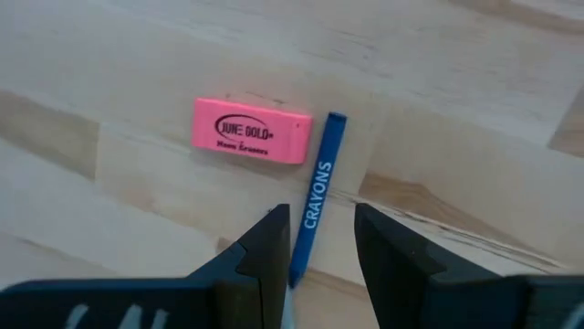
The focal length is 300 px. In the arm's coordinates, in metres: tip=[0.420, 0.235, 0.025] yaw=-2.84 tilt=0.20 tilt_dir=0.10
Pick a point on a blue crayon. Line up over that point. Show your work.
Blue crayon: pixel (317, 186)
Where the gripper would land: (330, 193)
Gap right in the picture ≈ -0.005 m
Gap up in the picture ≈ 0.003 m
Picture right, in the arm's axes = (cos(yaw), sin(yaw)) = (cos(-2.84), sin(-2.84)) = (-0.955, -0.297)
Picture up, in the arm's axes = (-sin(yaw), cos(yaw)) = (0.297, -0.955)
Move = gap right × picture right + gap up × picture up = -0.005 × (-0.955, -0.297) + 0.003 × (0.297, -0.955) = (0.006, -0.001) m
Goal = tip + move = (0.420, 0.235) + (0.006, -0.001) = (0.426, 0.234) m
Distance to move = √(0.006² + (-0.001)²) = 0.006 m
Lined up to begin with (within 0.02 m)? 0.006 < 0.02, so yes
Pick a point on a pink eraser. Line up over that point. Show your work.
Pink eraser: pixel (253, 130)
Where the gripper would land: (330, 193)
Gap right in the picture ≈ -0.034 m
Gap up in the picture ≈ 0.026 m
Picture right, in the arm's axes = (cos(yaw), sin(yaw)) = (cos(-2.84), sin(-2.84)) = (-0.955, -0.297)
Picture up, in the arm's axes = (-sin(yaw), cos(yaw)) = (0.297, -0.955)
Move = gap right × picture right + gap up × picture up = -0.034 × (-0.955, -0.297) + 0.026 × (0.297, -0.955) = (0.040, -0.015) m
Goal = tip + move = (0.420, 0.235) + (0.040, -0.015) = (0.460, 0.220) m
Distance to move = √(0.040² + (-0.015)²) = 0.043 m
Lined up to begin with (within 0.02 m)? 0.043 ≥ 0.02, so no
